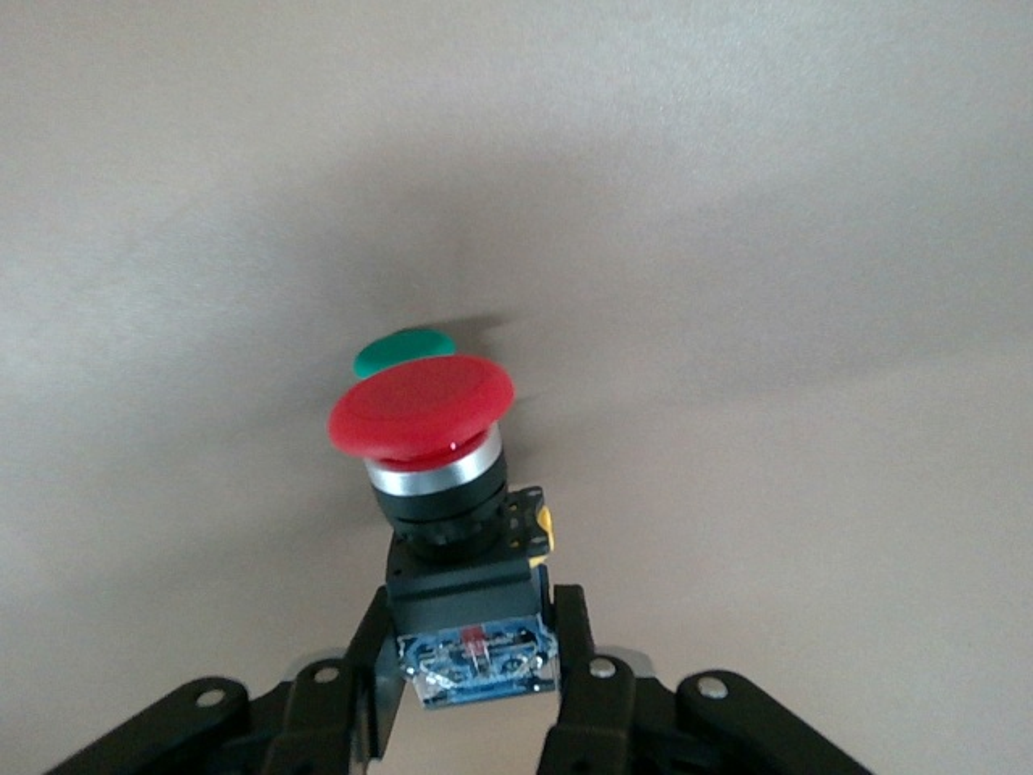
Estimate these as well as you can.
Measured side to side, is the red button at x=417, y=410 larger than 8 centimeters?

No

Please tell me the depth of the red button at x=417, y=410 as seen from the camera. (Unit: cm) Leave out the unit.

13

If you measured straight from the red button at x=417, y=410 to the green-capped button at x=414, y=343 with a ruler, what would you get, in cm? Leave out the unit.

12

